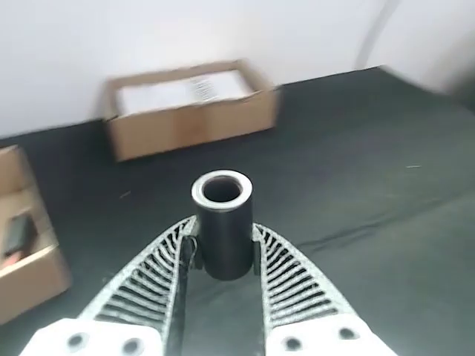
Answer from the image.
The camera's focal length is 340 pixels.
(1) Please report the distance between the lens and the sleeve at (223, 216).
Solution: 10.5 cm, roughly.
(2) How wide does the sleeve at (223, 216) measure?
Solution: That'd be about 1.9 cm.
